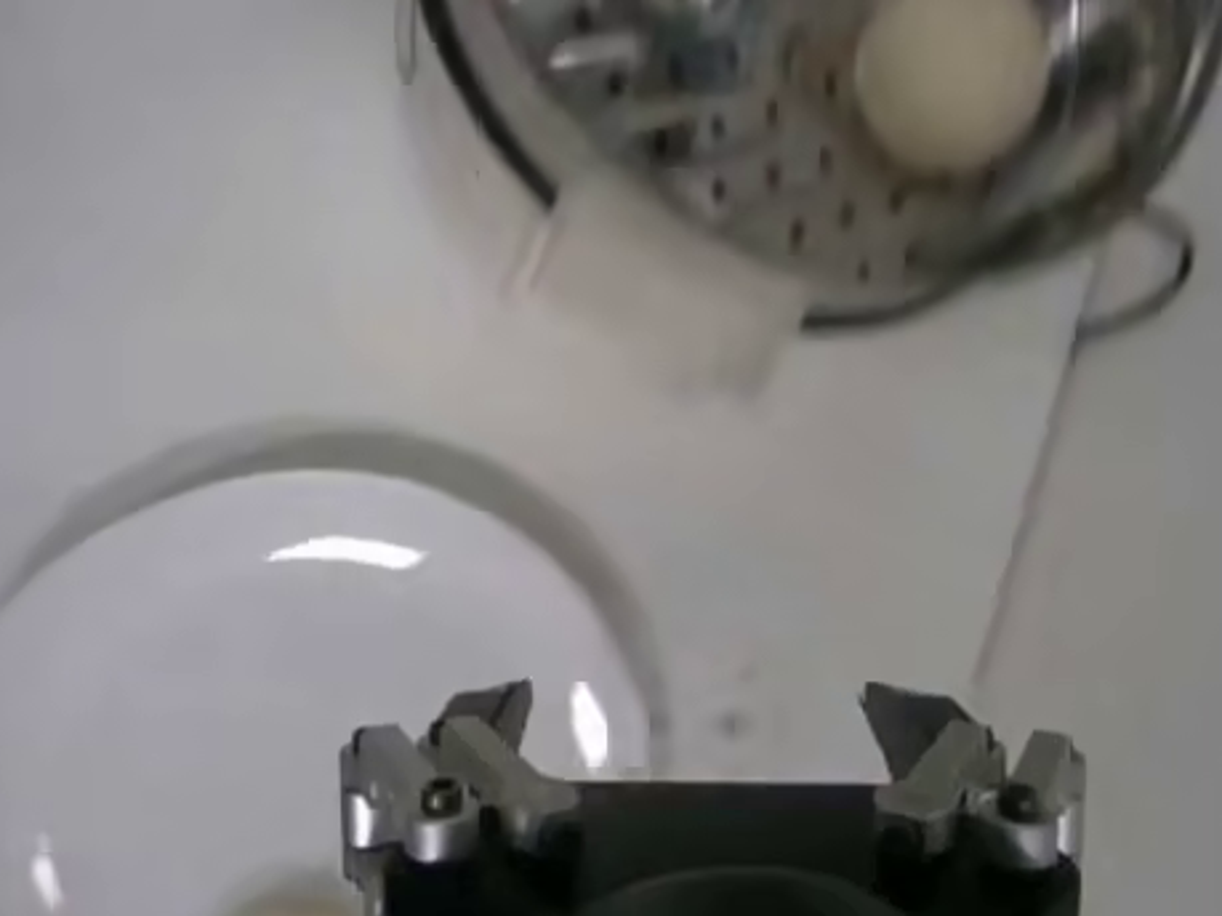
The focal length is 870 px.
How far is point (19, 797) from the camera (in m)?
0.364
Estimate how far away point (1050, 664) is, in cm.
48.9
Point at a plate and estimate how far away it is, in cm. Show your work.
Position in the image: (280, 613)
Edge pixels: (130, 517), (298, 879)
Size in pixels = sqrt((298 - 130)^2 + (879 - 517)^2) = 399 px
Real size ≈ 18.3 cm
Distance from the camera = focal length * real size / size in pixels = 870 * 18.3 / 399 = 39.9 cm
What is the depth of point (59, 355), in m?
0.379
